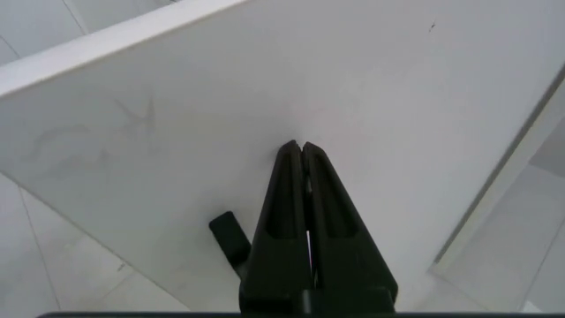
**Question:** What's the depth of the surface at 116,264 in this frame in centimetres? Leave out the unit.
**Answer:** 81.8

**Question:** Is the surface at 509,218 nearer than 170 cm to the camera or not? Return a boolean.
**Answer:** true

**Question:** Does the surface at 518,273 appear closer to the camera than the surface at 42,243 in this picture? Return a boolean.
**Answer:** true

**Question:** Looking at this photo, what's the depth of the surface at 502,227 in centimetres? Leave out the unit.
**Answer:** 78.0

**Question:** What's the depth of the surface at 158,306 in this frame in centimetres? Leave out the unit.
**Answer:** 73.3

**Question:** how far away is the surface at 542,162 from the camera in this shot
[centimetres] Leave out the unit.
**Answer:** 88.3

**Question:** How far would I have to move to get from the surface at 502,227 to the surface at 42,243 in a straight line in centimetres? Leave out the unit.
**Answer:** 135.9

